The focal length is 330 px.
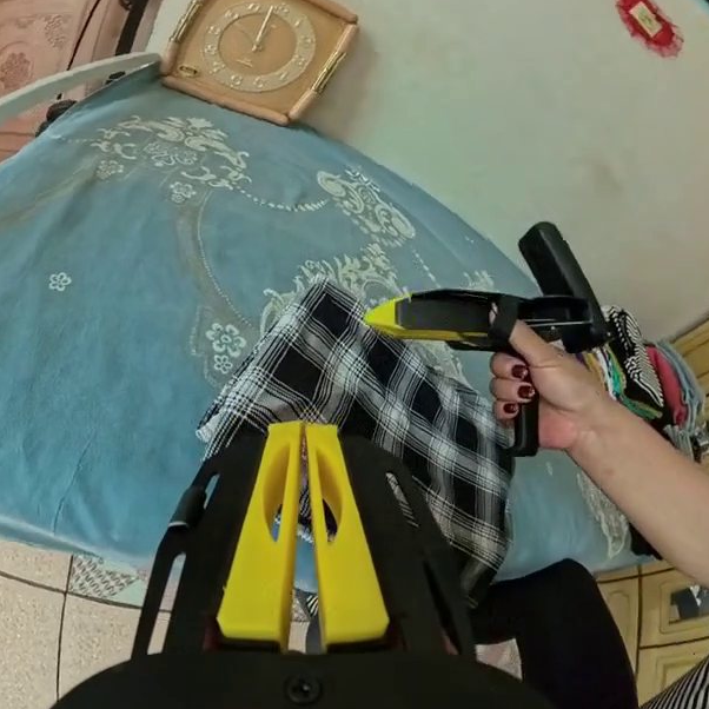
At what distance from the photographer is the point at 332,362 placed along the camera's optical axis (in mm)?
354

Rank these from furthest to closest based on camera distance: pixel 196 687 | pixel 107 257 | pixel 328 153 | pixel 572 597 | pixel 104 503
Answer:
1. pixel 328 153
2. pixel 572 597
3. pixel 107 257
4. pixel 104 503
5. pixel 196 687

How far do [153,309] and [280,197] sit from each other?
0.385m

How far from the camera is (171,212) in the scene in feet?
1.409

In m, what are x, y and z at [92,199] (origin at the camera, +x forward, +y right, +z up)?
(0.364, -0.354, 0.250)

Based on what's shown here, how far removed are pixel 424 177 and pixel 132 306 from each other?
1100mm

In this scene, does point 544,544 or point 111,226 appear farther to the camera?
point 544,544

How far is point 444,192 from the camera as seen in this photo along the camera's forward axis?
3.780 feet

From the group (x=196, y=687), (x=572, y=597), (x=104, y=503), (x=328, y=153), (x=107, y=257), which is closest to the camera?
(x=196, y=687)

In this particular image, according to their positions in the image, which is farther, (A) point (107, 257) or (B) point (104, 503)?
(A) point (107, 257)

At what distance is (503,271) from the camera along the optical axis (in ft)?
3.844

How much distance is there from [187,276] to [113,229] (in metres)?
0.133

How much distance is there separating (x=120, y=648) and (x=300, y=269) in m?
0.949

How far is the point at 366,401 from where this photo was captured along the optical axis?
37.1 centimetres

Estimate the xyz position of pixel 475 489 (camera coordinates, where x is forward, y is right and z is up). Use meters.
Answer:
(0.409, 0.168, -0.172)

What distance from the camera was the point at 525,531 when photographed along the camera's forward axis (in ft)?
1.569

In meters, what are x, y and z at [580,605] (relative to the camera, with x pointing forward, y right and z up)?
(0.428, 0.459, -0.430)

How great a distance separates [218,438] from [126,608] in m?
0.751

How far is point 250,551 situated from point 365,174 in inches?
40.37

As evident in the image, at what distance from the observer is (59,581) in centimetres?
45.7

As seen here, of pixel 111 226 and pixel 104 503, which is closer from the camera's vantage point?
pixel 104 503

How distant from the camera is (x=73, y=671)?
333mm

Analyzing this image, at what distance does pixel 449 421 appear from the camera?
0.457m
